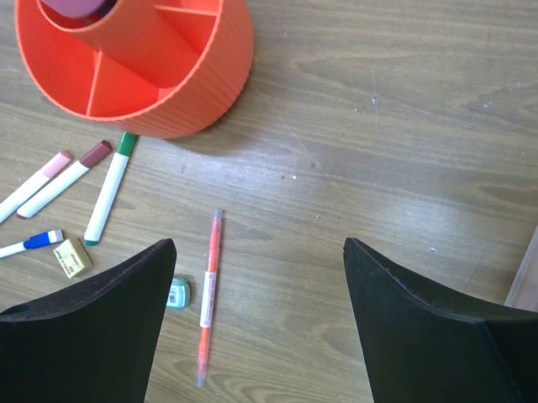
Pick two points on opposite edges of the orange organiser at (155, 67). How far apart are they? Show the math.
True size ~ 15.1 cm
Opposite edges: (28, 69), (249, 69)
Size in pixels = 249 - 28 = 221 px
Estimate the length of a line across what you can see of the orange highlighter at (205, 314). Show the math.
True size ~ 16.1 cm
Opposite edges: (198, 386), (218, 208)
Size in pixels = sqrt((218 - 198)**2 + (386 - 208)**2) = 179 px
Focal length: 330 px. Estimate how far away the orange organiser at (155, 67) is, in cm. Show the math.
Distance = focal length * true size / size in pixels = 330 * 15.1 / 221 = 22.5 cm
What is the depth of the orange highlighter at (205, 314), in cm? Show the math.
Distance = focal length * true size / size in pixels = 330 * 16.1 / 179 = 29.7 cm
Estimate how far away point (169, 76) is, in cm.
25.4
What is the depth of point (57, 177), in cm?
31.5
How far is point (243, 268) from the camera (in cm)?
28.5
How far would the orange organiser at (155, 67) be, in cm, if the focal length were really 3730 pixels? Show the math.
Distance = focal length * true size / size in pixels = 3730 * 15.1 / 221 = 254.9 cm
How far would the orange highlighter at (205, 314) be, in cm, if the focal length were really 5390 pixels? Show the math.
Distance = focal length * true size / size in pixels = 5390 * 16.1 / 179 = 484.8 cm
